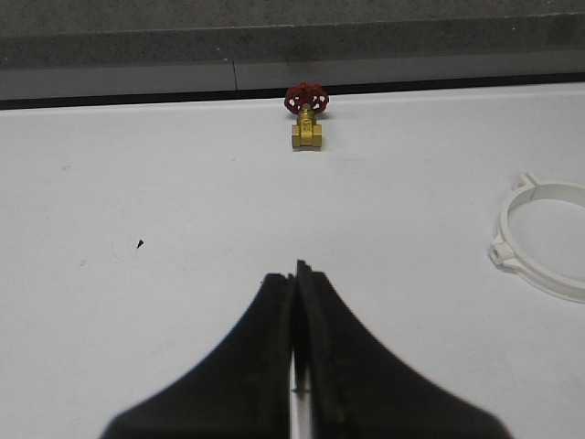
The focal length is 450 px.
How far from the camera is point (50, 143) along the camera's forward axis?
20.63 inches

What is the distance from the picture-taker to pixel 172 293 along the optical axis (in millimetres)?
383

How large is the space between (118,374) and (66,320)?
71 mm

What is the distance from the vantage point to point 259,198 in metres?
0.46

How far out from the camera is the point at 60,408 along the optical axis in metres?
0.32

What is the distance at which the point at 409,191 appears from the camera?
0.46 m

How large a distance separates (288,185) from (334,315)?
1.227 feet

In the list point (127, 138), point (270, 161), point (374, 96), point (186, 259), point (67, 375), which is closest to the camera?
point (67, 375)

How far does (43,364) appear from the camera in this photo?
0.34 m

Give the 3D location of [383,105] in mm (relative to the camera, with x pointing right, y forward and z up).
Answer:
(112, 558, 116)

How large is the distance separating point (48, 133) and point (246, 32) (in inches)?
10.37

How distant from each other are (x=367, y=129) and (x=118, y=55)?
0.30 meters

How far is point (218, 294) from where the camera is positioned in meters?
0.38

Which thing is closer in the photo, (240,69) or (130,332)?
(130,332)

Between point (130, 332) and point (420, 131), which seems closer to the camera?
point (130, 332)

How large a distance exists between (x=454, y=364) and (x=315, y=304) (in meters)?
0.28

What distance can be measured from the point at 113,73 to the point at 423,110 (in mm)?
378

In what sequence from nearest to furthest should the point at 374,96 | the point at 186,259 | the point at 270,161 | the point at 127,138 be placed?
1. the point at 186,259
2. the point at 270,161
3. the point at 127,138
4. the point at 374,96

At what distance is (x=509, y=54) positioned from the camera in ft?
1.79

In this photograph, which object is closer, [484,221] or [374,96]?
[484,221]

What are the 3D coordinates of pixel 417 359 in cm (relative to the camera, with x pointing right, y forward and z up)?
(9.3, 33.7, -12.0)

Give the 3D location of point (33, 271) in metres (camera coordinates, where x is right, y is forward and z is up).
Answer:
(-0.232, 0.403, -0.064)

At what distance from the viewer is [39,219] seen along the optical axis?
44.6 centimetres
